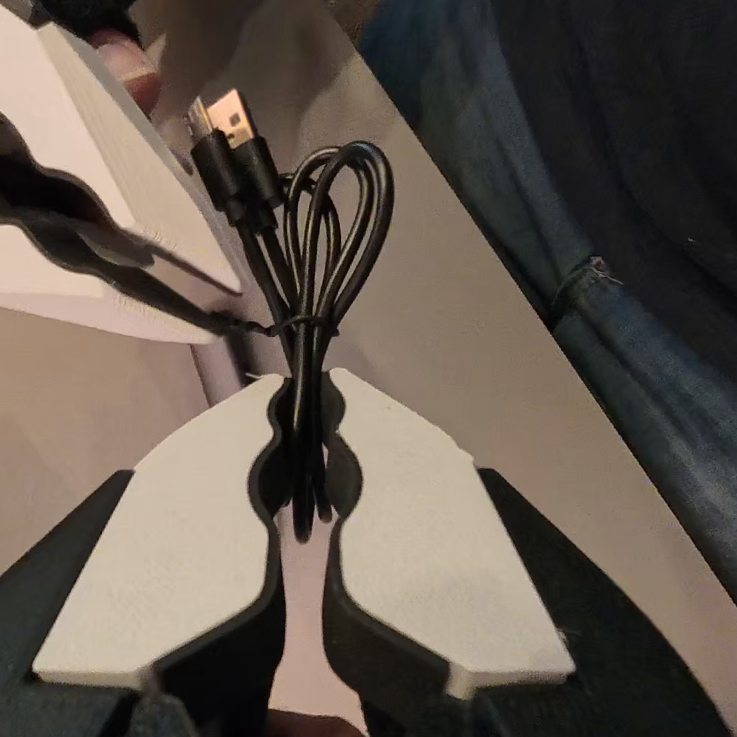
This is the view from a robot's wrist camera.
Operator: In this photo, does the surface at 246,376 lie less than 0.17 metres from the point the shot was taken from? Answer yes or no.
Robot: No
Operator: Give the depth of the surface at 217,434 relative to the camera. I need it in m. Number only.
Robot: 0.099
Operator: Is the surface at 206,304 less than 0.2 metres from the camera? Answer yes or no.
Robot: No
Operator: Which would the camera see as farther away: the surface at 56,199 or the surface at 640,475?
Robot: surface at 640,475
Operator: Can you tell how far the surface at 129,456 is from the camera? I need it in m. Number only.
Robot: 0.312
